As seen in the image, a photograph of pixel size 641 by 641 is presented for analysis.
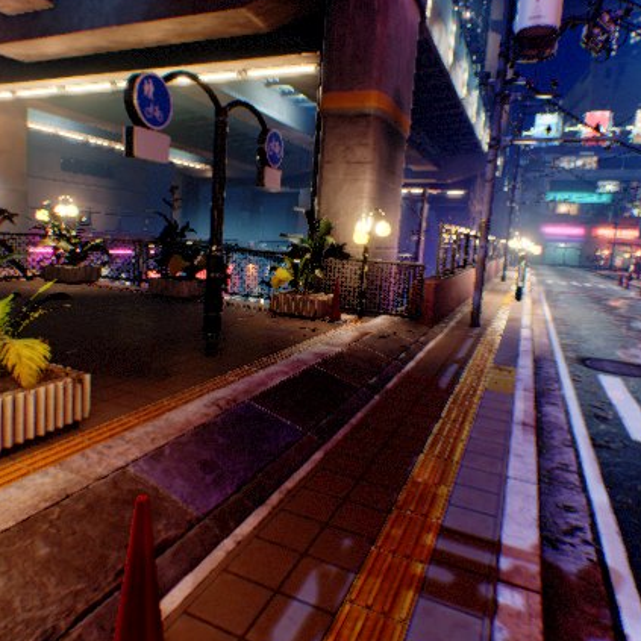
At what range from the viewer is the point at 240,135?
126ft

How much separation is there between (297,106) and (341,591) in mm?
27966

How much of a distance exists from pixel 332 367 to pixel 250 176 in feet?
144

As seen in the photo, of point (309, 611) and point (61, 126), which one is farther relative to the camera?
point (61, 126)

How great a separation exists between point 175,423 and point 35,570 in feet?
5.55

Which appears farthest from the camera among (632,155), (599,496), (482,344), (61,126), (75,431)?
(632,155)

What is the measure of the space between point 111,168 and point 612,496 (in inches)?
2442

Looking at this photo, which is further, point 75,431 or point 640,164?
point 640,164

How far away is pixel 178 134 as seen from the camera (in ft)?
113

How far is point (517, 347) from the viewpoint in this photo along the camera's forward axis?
30.8 feet

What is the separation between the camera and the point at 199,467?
11.7 feet

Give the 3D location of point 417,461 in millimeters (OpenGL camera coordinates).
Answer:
(823, -1191, -4279)

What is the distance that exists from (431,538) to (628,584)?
51.3 inches

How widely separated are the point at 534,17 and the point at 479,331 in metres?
6.33

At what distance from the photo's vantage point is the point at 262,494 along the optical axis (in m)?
3.54

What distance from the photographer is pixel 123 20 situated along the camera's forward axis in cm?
1213

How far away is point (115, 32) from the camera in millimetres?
12583

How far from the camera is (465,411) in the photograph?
5630 mm

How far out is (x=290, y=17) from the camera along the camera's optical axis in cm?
1159

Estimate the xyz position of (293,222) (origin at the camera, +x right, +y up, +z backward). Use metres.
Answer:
(-4.48, 15.99, -76.64)

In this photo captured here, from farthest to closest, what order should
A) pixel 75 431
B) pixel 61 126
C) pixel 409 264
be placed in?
pixel 61 126 → pixel 409 264 → pixel 75 431

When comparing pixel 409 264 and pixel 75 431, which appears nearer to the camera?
pixel 75 431

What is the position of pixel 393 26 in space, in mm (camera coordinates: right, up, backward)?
(1628, 6656, -10601)
